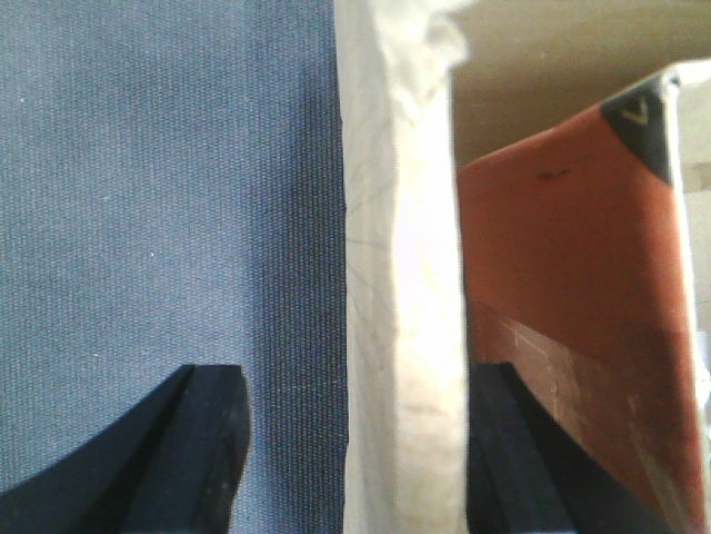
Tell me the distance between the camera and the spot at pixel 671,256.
Depth: 8.3 centimeters.

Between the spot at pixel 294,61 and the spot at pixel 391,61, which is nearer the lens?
It's the spot at pixel 391,61.

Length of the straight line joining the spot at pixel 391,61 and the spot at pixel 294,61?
About 19.0 centimeters apart.

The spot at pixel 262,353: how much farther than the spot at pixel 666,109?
Depth difference is 17.2 centimeters.

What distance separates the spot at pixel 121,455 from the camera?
Around 8.2 centimeters.

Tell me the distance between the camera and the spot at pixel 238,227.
Close to 24.9 centimeters.

